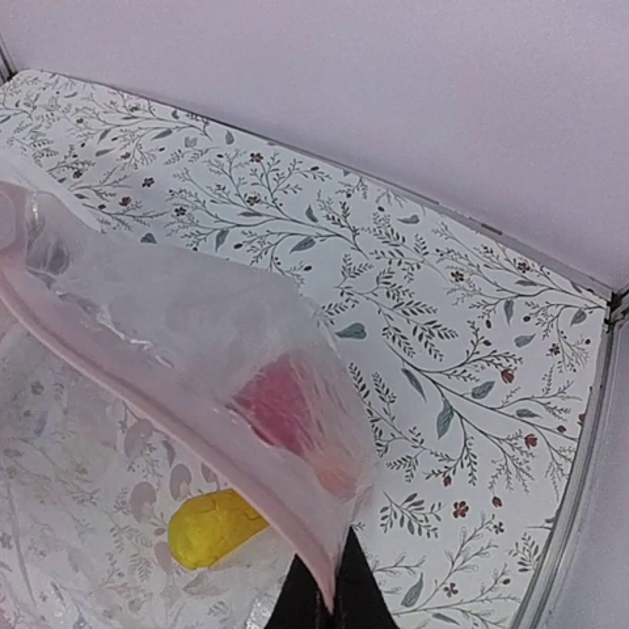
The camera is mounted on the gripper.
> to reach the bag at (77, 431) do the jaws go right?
no
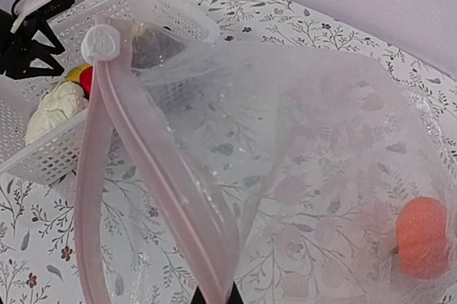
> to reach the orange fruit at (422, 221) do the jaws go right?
yes
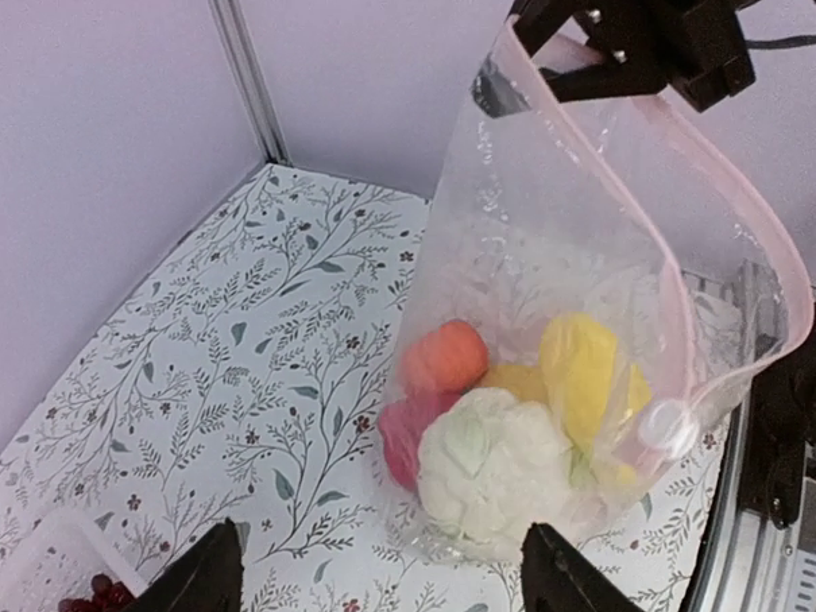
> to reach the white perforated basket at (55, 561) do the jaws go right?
no
